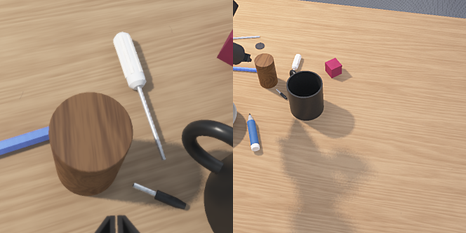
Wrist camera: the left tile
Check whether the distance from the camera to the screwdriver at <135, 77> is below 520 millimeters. Yep
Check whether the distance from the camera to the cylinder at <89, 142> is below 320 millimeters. Yep
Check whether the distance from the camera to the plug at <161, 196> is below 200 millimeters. Nope
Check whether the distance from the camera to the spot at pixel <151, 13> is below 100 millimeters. Nope
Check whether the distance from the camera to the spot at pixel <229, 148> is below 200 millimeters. Nope
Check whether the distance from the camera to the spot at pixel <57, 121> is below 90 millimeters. Nope
